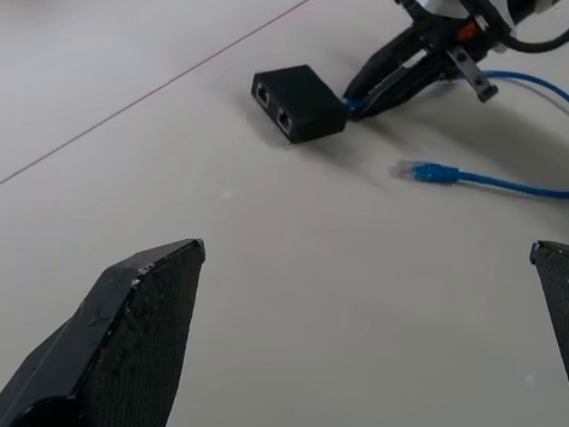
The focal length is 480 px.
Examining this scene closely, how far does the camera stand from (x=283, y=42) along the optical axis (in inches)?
14.44

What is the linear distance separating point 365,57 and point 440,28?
85 millimetres

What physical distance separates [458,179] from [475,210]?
24mm

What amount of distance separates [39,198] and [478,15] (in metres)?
0.260

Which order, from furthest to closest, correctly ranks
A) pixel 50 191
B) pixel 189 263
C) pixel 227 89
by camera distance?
pixel 227 89 > pixel 50 191 > pixel 189 263

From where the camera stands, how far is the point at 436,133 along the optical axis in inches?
12.62

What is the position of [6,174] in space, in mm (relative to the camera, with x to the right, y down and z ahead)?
(-147, -21, 265)

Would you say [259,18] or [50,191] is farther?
[259,18]

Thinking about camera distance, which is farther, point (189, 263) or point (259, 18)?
point (259, 18)

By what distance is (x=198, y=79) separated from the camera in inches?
13.02

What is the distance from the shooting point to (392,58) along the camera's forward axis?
31.3 centimetres

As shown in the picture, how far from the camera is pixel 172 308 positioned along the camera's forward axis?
0.083m

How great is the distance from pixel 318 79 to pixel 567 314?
257 millimetres

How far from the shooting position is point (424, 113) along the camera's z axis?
332mm

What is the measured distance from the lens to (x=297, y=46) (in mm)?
365

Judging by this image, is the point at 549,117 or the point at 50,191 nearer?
the point at 50,191

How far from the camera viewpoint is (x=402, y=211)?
0.275 metres

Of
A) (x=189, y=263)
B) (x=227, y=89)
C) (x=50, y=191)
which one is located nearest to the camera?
(x=189, y=263)

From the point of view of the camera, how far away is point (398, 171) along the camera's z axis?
295mm

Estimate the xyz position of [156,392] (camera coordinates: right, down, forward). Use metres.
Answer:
(-0.020, 0.028, 0.075)

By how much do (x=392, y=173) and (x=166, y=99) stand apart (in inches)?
5.97

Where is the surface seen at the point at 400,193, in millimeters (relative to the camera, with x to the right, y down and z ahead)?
(70, -12, 284)

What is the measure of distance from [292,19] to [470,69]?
6.27 inches
